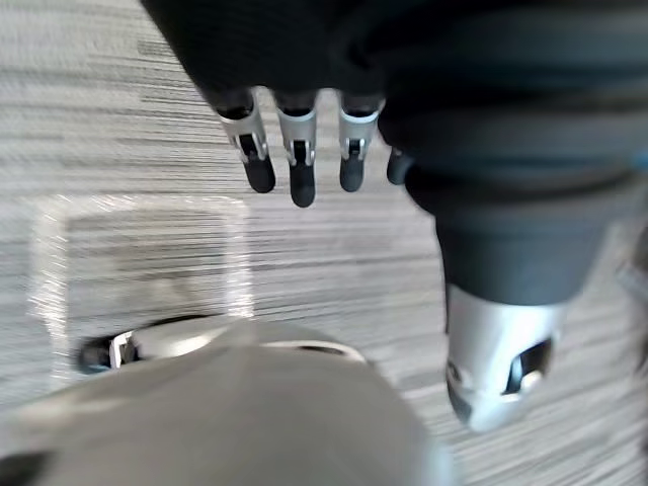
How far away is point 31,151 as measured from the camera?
458 millimetres

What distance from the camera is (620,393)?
942 mm

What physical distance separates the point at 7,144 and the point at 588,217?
67.6cm

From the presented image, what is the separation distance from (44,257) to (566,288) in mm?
615

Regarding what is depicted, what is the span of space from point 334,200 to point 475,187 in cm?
59.0

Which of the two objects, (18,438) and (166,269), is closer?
(18,438)

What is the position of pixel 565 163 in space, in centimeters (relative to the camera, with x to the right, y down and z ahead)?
(3.6, -1.4, 4.8)

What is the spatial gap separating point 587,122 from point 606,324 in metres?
1.245

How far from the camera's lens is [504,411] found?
105 mm

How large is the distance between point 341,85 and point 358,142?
0.085m

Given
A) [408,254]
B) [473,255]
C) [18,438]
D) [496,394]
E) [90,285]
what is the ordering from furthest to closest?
1. [408,254]
2. [90,285]
3. [18,438]
4. [496,394]
5. [473,255]

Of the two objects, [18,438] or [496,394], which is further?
[18,438]

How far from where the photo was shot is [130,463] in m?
0.136

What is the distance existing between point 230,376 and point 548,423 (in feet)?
3.168

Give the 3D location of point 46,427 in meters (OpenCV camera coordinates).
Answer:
(-0.138, 0.085, 0.145)

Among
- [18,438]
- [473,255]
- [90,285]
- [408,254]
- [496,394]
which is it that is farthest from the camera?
[408,254]

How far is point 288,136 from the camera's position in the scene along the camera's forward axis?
137mm

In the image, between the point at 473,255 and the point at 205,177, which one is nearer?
the point at 473,255

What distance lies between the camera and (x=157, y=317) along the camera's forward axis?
19.54 inches

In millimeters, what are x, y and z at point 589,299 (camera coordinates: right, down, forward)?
(781, 144, 933)

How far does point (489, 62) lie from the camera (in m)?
0.042

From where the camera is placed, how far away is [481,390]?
101 mm

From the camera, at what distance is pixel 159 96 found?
532 millimetres
